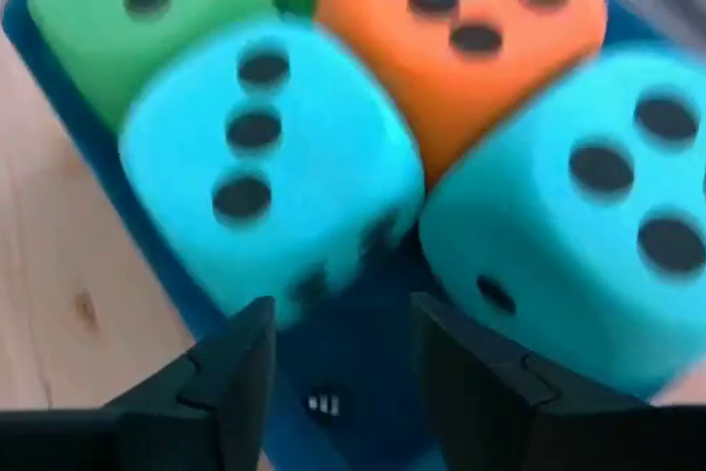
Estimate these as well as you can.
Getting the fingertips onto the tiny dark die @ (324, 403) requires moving 4 millimeters left, 68 millimeters down and 50 millimeters forward.
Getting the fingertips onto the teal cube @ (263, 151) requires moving 24 millimeters left, 35 millimeters up and 34 millimeters forward.
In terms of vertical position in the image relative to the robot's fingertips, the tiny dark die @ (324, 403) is further down.
